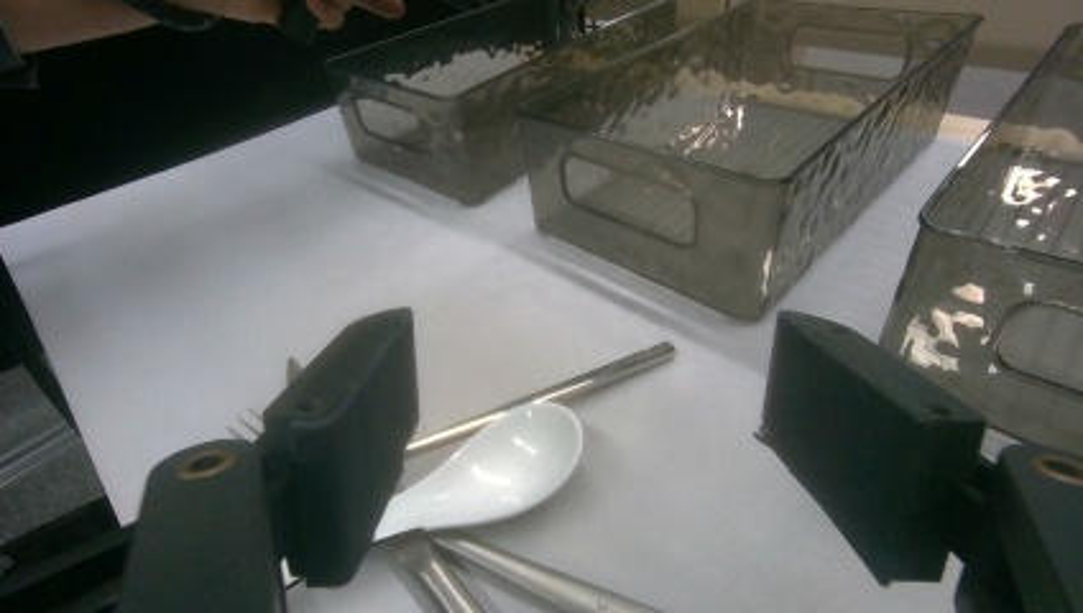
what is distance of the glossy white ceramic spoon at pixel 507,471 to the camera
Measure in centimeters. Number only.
22
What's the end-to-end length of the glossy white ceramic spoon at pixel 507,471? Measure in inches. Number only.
3
